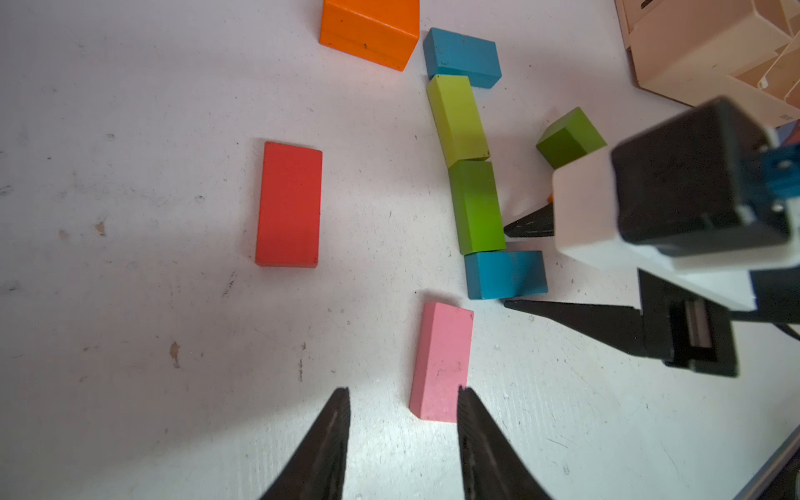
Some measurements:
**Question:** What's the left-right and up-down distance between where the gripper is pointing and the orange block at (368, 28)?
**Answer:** left 2.0 cm, then up 12.2 cm

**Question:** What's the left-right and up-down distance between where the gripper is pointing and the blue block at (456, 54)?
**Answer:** right 4.1 cm, then up 11.3 cm

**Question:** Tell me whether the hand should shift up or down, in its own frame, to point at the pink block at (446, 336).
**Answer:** down

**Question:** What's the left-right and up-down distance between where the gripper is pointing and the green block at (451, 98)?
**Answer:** right 3.6 cm, then up 8.6 cm

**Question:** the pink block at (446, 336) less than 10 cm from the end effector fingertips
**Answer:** yes

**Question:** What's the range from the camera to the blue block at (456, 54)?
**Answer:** approx. 20.7 cm

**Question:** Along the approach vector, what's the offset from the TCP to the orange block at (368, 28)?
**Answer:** approx. 14.6 cm

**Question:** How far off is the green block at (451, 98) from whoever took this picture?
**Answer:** approx. 19.9 cm

